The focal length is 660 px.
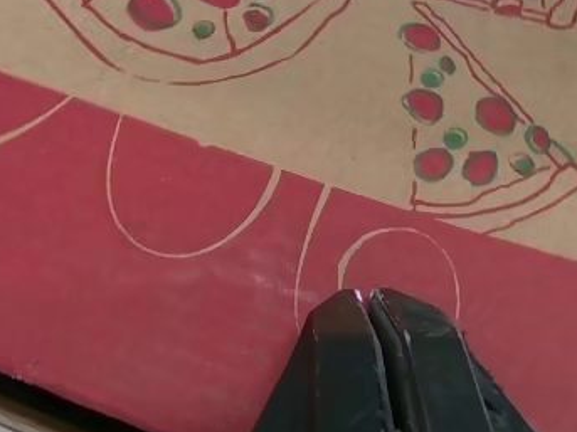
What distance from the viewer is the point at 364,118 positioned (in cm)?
11.4

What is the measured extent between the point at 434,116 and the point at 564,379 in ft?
0.157

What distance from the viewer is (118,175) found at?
0.357 feet

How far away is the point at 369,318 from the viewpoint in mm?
83

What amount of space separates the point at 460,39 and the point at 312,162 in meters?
0.037

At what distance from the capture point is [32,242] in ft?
0.339

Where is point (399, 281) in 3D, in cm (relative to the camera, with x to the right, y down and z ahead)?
(1.7, 1.0, 10.0)

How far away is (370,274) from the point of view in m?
0.101

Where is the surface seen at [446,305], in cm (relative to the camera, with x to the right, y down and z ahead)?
(2.4, 1.3, 9.8)

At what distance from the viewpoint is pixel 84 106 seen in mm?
115

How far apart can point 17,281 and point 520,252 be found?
0.077m

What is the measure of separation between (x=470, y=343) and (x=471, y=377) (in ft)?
0.087

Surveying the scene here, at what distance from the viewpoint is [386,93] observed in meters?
0.116

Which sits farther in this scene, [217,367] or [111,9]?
[111,9]

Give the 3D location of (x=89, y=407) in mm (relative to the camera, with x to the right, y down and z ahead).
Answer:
(-28, 28, 94)

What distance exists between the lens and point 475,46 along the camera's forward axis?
120 mm

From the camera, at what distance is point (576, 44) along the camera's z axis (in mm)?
121

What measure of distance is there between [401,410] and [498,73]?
73mm

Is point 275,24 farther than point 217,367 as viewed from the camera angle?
Yes
